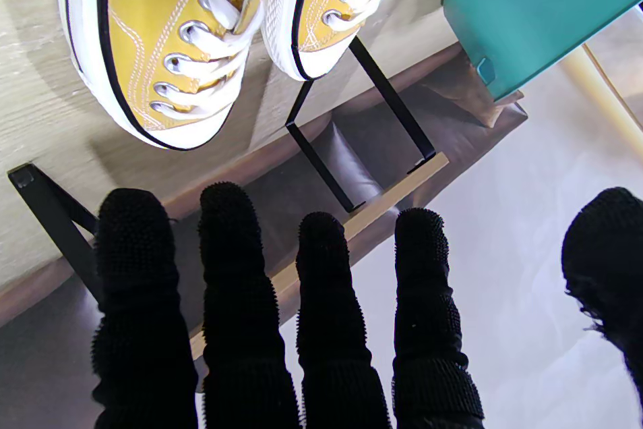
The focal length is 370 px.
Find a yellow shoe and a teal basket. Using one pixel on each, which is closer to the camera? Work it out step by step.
Yellow shoe: pixel (160, 42), depth ~ 14.7 cm
Teal basket: pixel (519, 28), depth ~ 37.0 cm
Compare the depths: 14.7 < 37.0
Closer to the camera: yellow shoe
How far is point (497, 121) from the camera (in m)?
0.696
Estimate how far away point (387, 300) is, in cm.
52.9
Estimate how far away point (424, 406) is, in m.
0.092
